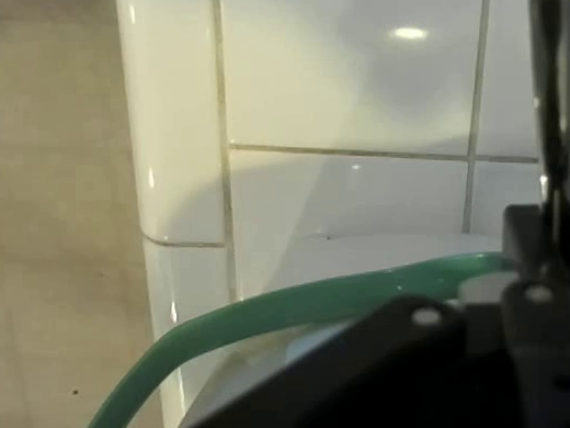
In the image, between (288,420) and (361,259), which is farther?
(361,259)

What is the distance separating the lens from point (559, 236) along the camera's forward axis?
0.500 feet

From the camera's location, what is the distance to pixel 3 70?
1407 mm

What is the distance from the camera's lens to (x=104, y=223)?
60.72 inches

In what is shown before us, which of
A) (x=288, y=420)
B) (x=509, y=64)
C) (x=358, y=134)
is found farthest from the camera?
(x=358, y=134)

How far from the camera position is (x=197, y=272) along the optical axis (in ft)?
1.25

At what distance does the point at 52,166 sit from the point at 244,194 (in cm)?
120.2

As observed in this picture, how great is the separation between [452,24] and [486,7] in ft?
0.05

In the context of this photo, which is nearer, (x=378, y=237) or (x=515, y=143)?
(x=515, y=143)

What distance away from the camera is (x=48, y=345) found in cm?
171.6

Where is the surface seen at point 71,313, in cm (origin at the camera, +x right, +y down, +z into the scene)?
(-40.4, 19.0, 166.7)

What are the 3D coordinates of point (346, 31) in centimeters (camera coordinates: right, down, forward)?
(2.4, -7.2, 31.2)

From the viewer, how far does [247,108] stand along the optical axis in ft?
1.10

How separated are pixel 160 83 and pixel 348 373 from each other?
0.808ft

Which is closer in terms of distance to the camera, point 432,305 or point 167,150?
point 432,305

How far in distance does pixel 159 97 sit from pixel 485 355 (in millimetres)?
243

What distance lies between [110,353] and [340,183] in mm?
1442

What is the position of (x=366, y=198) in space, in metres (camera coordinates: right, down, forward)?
(0.036, -0.007, 0.348)

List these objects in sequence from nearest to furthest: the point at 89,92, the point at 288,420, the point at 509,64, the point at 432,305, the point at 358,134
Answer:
the point at 288,420 → the point at 432,305 → the point at 509,64 → the point at 358,134 → the point at 89,92

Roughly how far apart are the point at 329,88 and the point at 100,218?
1.26 metres

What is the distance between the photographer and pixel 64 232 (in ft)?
5.13

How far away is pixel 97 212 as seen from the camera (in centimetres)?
153.3

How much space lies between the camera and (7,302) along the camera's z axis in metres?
1.67
